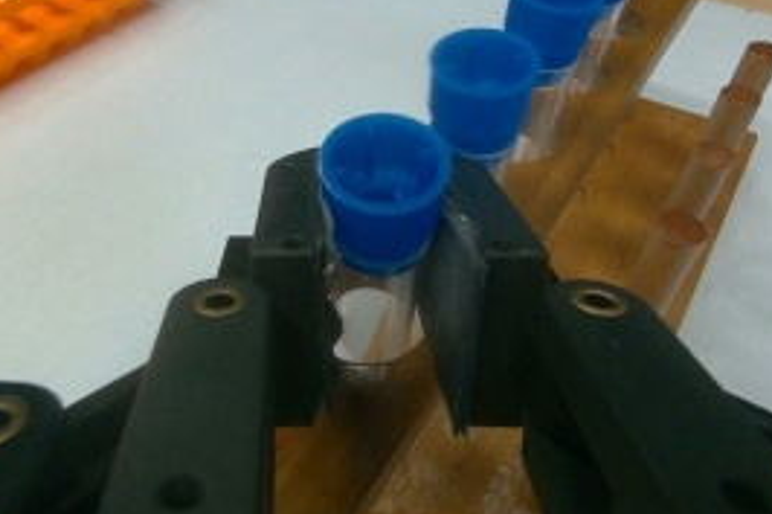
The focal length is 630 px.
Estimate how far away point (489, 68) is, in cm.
8.4
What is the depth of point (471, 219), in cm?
7.9
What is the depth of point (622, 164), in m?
0.235
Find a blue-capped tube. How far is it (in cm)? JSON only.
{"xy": [384, 158], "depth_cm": 8.7}
